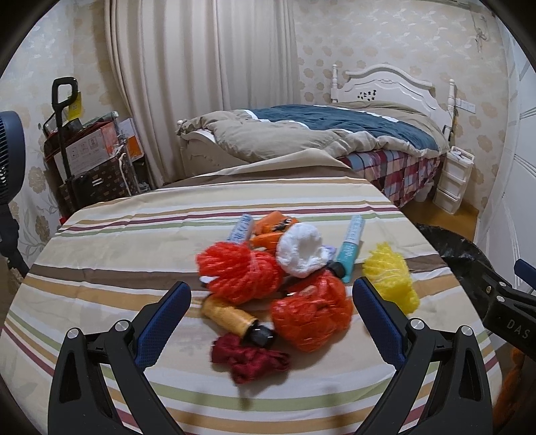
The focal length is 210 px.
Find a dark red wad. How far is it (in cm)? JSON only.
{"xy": [250, 356], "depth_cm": 13.0}
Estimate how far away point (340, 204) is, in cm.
33.3
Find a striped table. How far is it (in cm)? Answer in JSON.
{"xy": [101, 241], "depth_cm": 28.1}
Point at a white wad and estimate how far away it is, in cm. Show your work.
Location: (302, 249)
Edges: (285, 231), (317, 269)
Size in pixels = √((317 − 285)² + (269 − 231)²) = 50 px
True size ≈ 4.7 cm
Depth = focal length × true size ÷ size in pixels = 210 × 4.7 ÷ 50 = 19.7 cm
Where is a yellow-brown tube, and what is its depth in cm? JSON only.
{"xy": [231, 316], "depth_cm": 16.1}
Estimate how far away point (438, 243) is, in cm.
36.6
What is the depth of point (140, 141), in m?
1.444
